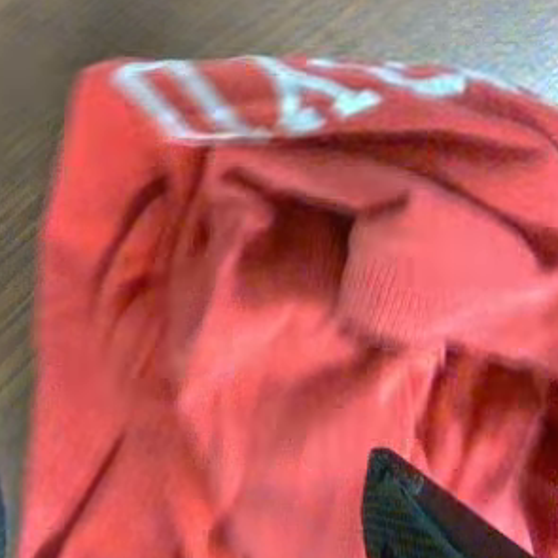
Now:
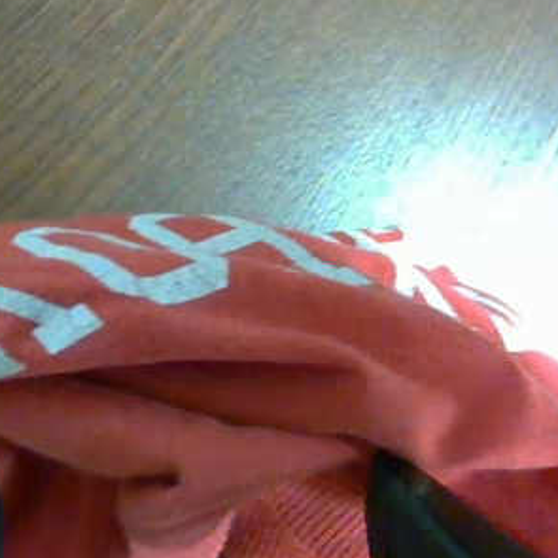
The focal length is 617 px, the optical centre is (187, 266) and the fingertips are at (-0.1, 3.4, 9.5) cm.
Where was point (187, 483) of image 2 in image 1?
[411, 211]
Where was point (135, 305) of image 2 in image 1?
[403, 93]
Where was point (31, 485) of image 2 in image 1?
[280, 236]
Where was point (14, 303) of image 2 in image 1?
[323, 85]
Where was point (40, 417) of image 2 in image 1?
[318, 167]
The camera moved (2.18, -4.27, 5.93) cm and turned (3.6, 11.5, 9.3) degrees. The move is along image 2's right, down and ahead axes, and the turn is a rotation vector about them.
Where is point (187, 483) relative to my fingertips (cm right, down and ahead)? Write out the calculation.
Same point in image 1: (411, 211)
Lens distortion: small
Corrected for the turn = (411, 211) rotated by (-3.6, -11.5, -9.3) degrees = (270, 228)
Disparity in y = 228 - 483 = -255 px
Pixels from centre = 228 - 266 = -38 px
Depth = (focal length * move down - pixels from centre * move ahead) / disparity = (617 * (-4.27) - (-38) * 5.93) / (-255) = (-2634.59 - (-225.34)) / (-255) = -2409.25 / (-255) = 9.4 cm
Right of the camera = (x - centre x) * depth / focal length = (187 - 187) * 9.4 / 617 = 0.0 cm
Down from the camera = (y - centre y) * depth / focal length = (483 - 266) * 9.4 / 617 = 3.3 cm
Offset = (right, down, depth) - fingertips = (0.0, 3.3, 9.4) - (-0.1, 3.4, 9.5) = (0.1, -0.1, -0.1) cm
Between the fingers? yes
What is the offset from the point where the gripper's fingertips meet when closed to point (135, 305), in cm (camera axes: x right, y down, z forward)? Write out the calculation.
Same point in image 1: (403, 93)
Lens distortion: small
Corrected for the turn = (403, 93) rotated by (-3.6, -11.5, -9.3) degrees = (244, 120)
Disparity in y = 120 - 305 = -185 px
Pixels from centre = 120 - 266 = -146 px
Depth = (focal length * move down - pixels from centre * move ahead) / disparity = (617 * (-4.27) - (-146) * 5.93) / (-185) = (-2634.59 - (-865.78)) / (-185) = -1768.81 / (-185) = 9.6 cm
Right of the camera = (x - centre x) * depth / focal length = (135 - 187) * 9.6 / 617 = -0.8 cm
Down from the camera = (y - centre y) * depth / focal length = (305 - 266) * 9.6 / 617 = 0.6 cm
Offset = (right, down, depth) - fingertips = (-0.8, 0.6, 9.6) - (-0.1, 3.4, 9.5) = (-0.7, -2.8, 0.1) cm
Between the fingers? no
